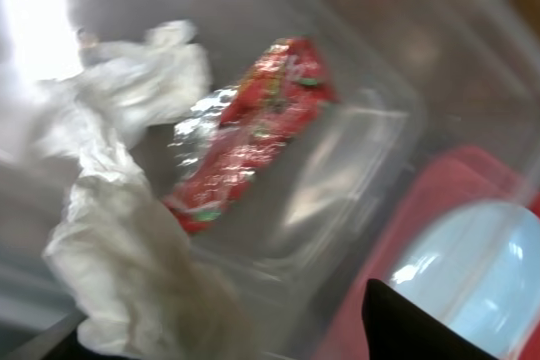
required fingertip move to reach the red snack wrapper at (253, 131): 0.001 metres right, 0.012 metres up, 0.120 metres forward.
